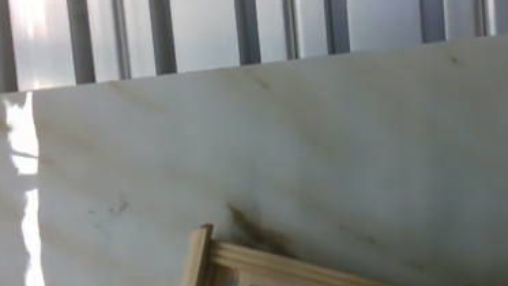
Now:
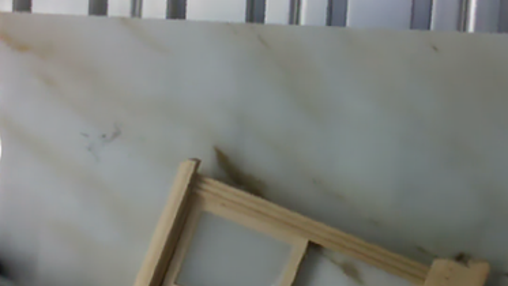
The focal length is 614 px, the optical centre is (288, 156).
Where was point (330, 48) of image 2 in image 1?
[336, 78]
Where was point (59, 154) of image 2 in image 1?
[69, 235]
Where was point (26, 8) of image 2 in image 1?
[13, 86]
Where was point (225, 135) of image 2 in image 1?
[237, 191]
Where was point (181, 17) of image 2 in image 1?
[172, 69]
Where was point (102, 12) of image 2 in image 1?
[90, 78]
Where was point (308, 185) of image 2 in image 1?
[336, 233]
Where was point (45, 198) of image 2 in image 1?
[62, 283]
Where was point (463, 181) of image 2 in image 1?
out of view
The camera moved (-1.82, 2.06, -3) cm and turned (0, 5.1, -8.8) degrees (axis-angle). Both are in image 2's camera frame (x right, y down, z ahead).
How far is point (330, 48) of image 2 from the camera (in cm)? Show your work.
Same point in image 1: (336, 78)
Lens distortion: small
Corrected for the turn = (336, 78) rotated by (0, -5.1, 8.8) degrees = (293, 82)
Shift in x = 293 - 330 = -37 px
Pixels from centre = 293 - 288 = 5 px
Depth = (focal length * move right - pixels from centre * move ahead) / shift = (614 * (-1.82) - 5 * (-3)) / (-37) = (-1117.48 - (-15)) / (-37) = -1102.48 / (-37) = 29.8 cm
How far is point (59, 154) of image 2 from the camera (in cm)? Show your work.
Same point in image 1: (69, 235)
Lens distortion: small
Corrected for the turn = (69, 235) rotated by (0, -5.1, 8.8) degrees = (-5, 198)
Shift in x = -5 - 59 = -64 px
Pixels from centre = -5 - 288 = -293 px
Depth = (focal length * move right - pixels from centre * move ahead) / shift = (614 * (-1.82) - (-293) * (-3)) / (-64) = (-1117.48 - 879) / (-64) = -1996.48 / (-64) = 31.2 cm
